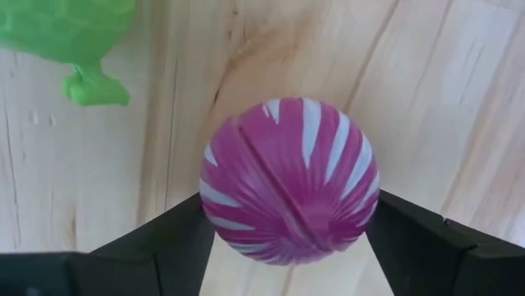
**For the green fruit, what's the left/right correction for the gripper? Report lengths in cm.**
Lining my fingers up with the green fruit takes a sideways move of 5.3 cm left.

**In the wrist-mounted camera's frame, is an up or a down shift needed to point at the green fruit?**
Pointing the TCP at the green fruit means moving it in the image up.

**Am I supposed to move up or down in my camera frame to point at the purple-and-white striped ball?**
For pointing at the purple-and-white striped ball, the required shift in the wrist image is up.

